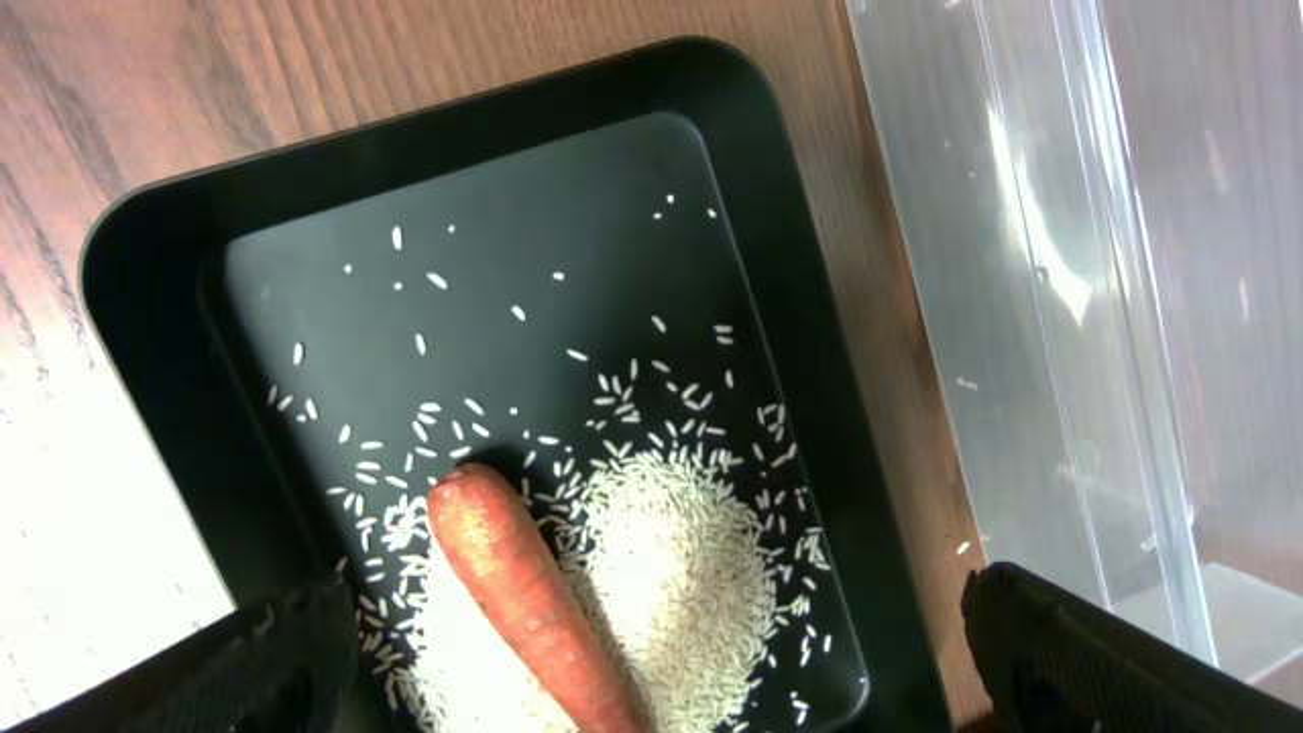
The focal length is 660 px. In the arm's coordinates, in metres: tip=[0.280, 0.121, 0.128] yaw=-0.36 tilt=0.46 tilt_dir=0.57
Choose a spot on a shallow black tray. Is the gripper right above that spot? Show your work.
Shallow black tray: pixel (544, 163)
Where the gripper would land: (541, 430)
Error right in the picture ≈ 0.001 m
Error up in the picture ≈ 0.089 m
Picture right, in the arm's axes = (cos(yaw), sin(yaw)) = (cos(-0.36), sin(-0.36)) = (0.936, -0.352)
Picture up, in the arm's axes = (-sin(yaw), cos(yaw)) = (0.352, 0.936)
Move = error right · picture right + error up · picture up = 0.001 · (0.936, -0.352) + 0.089 · (0.352, 0.936) = (0.032, 0.083) m
Goal = tip + move = (0.280, 0.121) + (0.032, 0.083) = (0.312, 0.204) m
Distance to move = √(0.032² + 0.083²) = 0.089 m
Lined up (within 0.02 m)? 0.089 ≥ 0.02, so no
